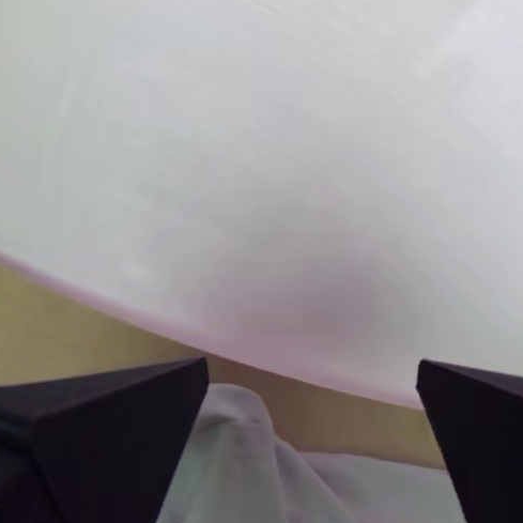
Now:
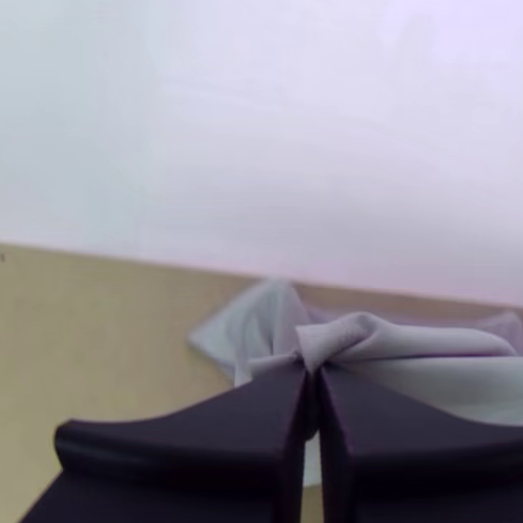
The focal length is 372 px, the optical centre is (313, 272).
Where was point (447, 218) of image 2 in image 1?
out of view
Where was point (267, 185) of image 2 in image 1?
[264, 184]
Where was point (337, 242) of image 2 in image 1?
[362, 325]
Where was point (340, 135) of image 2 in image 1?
[458, 126]
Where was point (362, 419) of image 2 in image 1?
on the gripper
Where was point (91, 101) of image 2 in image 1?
out of view
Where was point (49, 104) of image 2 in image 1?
out of view
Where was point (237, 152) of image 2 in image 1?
[216, 85]
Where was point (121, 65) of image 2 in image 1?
out of view
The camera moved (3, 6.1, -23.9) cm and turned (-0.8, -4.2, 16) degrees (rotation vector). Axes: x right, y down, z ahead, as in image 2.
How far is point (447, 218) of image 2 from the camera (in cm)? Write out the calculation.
Match in image 1: out of view, so can't triangulate
Depth ~ 51.9 cm
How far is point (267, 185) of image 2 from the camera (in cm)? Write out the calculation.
Match in image 1: (264, 184)
Lens distortion: small
With the camera's turn undone = (264, 184) rotated by (0.8, 4.2, -16) degrees = (268, 192)
Disparity in y = 192 - 185 = 7 px, too small to triangulate
Depth ~ 42.0 cm
